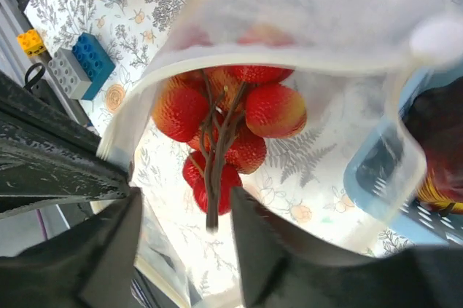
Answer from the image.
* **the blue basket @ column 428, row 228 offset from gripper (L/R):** right by 136 mm
